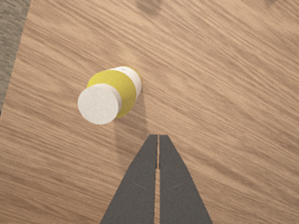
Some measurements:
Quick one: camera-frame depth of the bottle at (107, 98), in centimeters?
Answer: In camera coordinates, the bottle at (107, 98) has a depth of 12.3 centimeters.
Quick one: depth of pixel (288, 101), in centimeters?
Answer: In camera coordinates, pixel (288, 101) has a depth of 23.2 centimeters.
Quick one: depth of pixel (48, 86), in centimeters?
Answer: In camera coordinates, pixel (48, 86) has a depth of 24.3 centimeters.
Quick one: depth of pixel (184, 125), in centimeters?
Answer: In camera coordinates, pixel (184, 125) has a depth of 25.2 centimeters.
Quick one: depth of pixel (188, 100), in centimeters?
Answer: In camera coordinates, pixel (188, 100) has a depth of 23.9 centimeters.
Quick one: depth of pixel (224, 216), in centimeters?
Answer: In camera coordinates, pixel (224, 216) has a depth of 31.0 centimeters.
